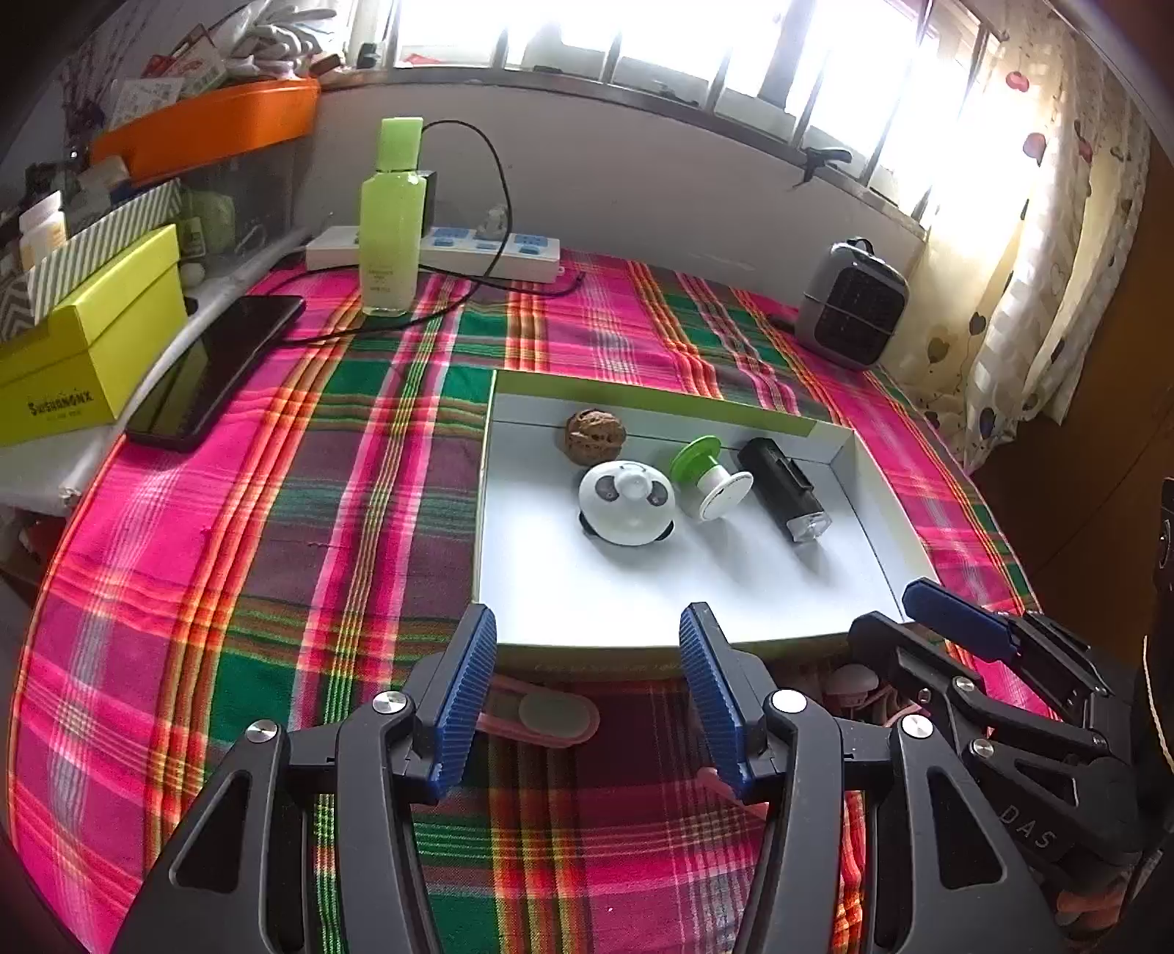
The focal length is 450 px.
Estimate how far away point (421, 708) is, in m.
0.08
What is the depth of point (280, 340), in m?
0.25
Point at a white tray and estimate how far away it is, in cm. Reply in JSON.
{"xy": [654, 401], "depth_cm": 24.2}
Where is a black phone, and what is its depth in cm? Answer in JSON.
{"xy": [213, 371], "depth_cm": 20.8}
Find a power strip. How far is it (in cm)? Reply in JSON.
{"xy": [470, 250], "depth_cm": 35.7}
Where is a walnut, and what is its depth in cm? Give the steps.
Location: (595, 435)
Endpoints: (563, 437), (626, 437)
Size in pixels = 626 - 563 = 63 px
Actual size ~ 3.2 cm
Depth = focal length * actual size / size in pixels = 450 * 3.2 / 63 = 22.9 cm
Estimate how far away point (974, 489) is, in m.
0.35
